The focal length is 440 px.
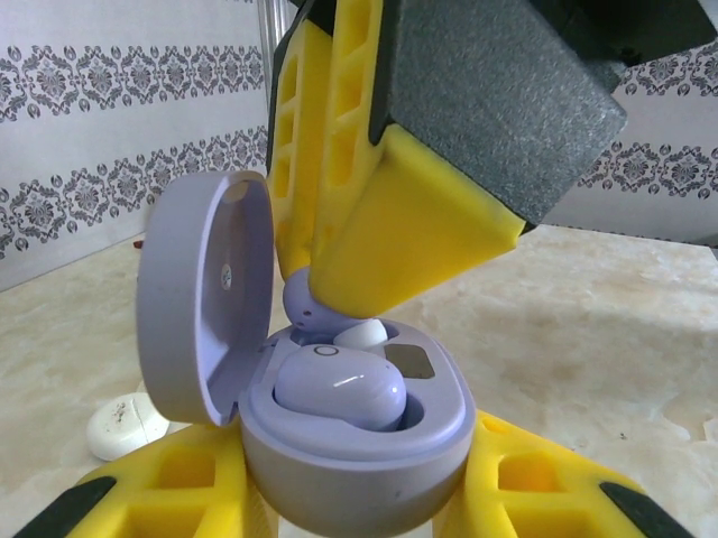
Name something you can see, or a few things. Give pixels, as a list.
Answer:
- lid (202, 304)

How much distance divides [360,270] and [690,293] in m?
0.503

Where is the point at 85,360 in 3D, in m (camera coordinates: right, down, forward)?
(-0.222, 0.073, 0.365)

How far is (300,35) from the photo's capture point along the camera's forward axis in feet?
0.332

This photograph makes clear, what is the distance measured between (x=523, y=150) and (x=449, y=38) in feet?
0.071

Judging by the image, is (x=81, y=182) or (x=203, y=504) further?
(x=81, y=182)

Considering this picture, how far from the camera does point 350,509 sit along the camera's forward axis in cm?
6.0

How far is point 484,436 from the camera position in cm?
7.2

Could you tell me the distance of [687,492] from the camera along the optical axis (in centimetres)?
24.6

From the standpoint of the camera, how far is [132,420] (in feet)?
0.908

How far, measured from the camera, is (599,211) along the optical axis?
0.668 meters

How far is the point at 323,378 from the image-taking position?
67 millimetres

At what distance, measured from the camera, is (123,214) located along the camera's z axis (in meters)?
0.592

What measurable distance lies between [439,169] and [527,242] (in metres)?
0.546

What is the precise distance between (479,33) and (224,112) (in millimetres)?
736

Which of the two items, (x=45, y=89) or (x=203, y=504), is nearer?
(x=203, y=504)

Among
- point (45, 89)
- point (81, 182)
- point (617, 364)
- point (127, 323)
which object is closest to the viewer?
point (617, 364)

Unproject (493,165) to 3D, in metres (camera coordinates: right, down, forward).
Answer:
(0.023, -0.017, 0.070)
